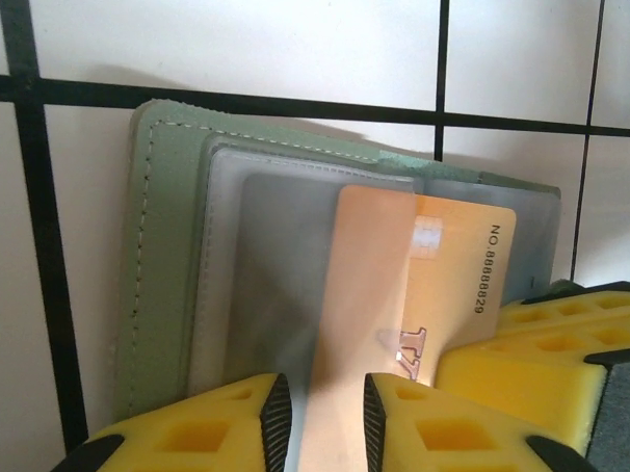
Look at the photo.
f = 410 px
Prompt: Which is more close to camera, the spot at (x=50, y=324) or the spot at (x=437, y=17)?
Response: The spot at (x=50, y=324)

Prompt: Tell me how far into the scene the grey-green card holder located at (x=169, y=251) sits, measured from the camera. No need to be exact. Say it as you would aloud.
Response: Eight centimetres

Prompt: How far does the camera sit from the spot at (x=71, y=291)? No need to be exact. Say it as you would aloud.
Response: Seven centimetres

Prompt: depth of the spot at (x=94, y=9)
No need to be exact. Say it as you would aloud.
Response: Seven centimetres

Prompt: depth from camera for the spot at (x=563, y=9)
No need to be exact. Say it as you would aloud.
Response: Fifteen centimetres

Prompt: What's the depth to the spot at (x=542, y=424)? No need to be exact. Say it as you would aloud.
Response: Nine centimetres

